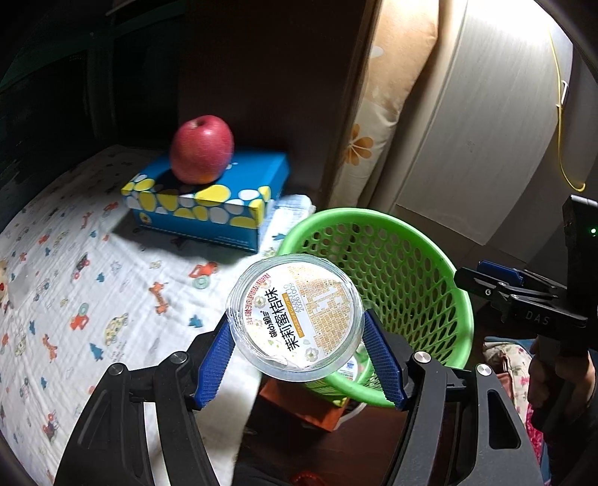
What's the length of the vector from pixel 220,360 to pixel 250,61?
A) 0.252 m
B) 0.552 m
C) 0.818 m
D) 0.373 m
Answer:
D) 0.373 m
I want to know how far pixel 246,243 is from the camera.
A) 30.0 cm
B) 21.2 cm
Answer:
A) 30.0 cm
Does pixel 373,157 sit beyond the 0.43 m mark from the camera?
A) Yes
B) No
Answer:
A) Yes
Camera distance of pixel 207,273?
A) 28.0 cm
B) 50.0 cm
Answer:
A) 28.0 cm
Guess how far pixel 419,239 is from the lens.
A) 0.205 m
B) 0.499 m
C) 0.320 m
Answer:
C) 0.320 m
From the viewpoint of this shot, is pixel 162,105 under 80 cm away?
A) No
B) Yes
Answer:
B) Yes
